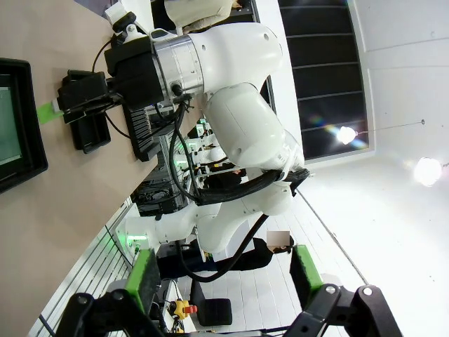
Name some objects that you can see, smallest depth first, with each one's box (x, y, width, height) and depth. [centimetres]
black plastic tray: [0, 58, 48, 135], 33.8 cm
black plastic tray: [69, 113, 42, 41], 55.9 cm
black ribbed rack: [123, 106, 50, 55], 90.6 cm
black chair: [189, 281, 43, 45], 244.7 cm
hanging light bulb: [414, 157, 29, 30], 345.3 cm
hanging light bulb: [337, 126, 21, 19], 471.7 cm

